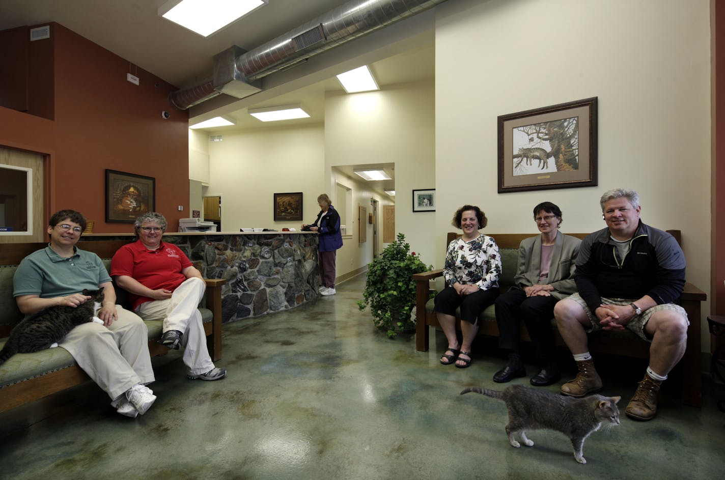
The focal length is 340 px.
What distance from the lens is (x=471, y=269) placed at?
275 centimetres

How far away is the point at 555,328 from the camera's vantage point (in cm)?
228

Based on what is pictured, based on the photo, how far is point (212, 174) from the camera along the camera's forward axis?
891 cm

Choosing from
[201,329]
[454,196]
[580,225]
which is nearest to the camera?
[201,329]

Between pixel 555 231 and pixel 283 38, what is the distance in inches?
146

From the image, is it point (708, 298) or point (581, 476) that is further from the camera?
point (708, 298)

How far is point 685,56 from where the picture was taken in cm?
245

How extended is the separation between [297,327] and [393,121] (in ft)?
13.8

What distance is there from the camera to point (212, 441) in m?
1.65

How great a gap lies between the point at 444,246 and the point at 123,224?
4.72 m

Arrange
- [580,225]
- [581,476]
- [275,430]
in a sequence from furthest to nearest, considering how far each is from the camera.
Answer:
[580,225] > [275,430] > [581,476]

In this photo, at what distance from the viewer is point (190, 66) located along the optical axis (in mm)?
5355

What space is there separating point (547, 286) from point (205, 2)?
4273 mm

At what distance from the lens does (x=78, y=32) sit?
14.5 ft

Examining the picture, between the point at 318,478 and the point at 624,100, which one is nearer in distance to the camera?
the point at 318,478

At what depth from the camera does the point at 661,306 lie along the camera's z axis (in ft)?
6.25

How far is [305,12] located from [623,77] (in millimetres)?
3340

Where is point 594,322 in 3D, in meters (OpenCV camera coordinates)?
(1.42, 0.51, 2.10)

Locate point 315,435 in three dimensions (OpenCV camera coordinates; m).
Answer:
(-0.23, 0.96, 1.69)

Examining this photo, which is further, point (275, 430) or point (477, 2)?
point (477, 2)

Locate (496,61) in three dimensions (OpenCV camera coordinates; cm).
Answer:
(125, -167, 320)

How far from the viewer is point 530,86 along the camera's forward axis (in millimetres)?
3047

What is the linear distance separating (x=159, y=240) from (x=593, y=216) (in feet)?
11.1
